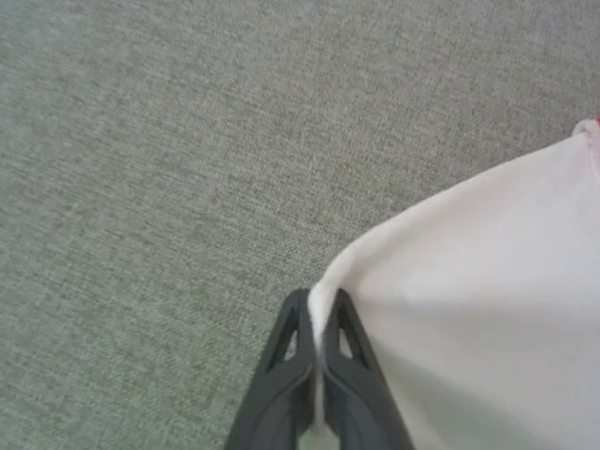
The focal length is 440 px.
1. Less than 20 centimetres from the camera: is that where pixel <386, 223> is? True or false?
True.
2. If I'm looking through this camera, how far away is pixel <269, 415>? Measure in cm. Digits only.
6.6
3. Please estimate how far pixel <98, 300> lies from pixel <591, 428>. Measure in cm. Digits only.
13.2
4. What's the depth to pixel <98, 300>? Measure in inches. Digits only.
4.6
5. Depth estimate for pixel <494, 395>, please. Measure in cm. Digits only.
10.9
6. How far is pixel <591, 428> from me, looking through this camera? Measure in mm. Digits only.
108
